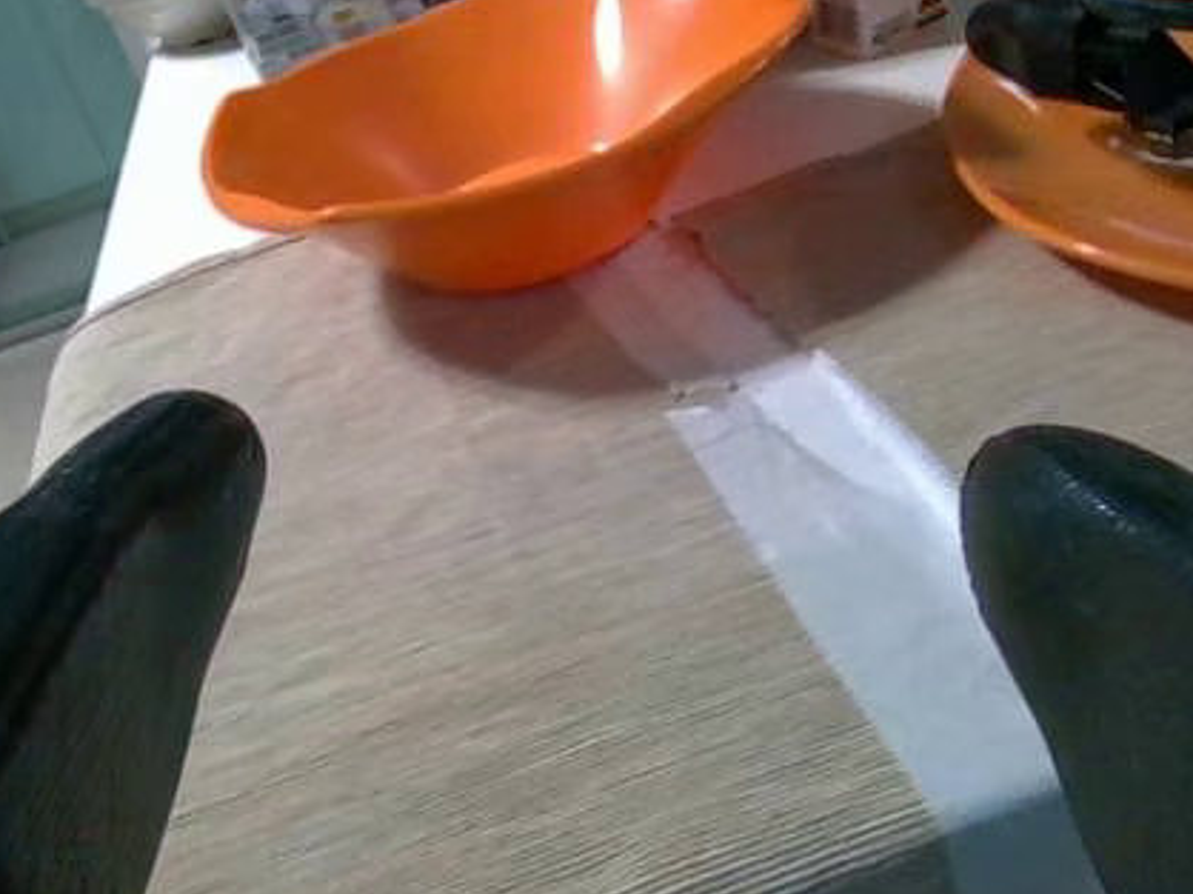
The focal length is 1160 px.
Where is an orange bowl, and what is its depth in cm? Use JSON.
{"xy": [503, 109], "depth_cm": 43.9}
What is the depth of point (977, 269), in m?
0.30
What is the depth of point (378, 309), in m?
0.38
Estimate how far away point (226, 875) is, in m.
0.21
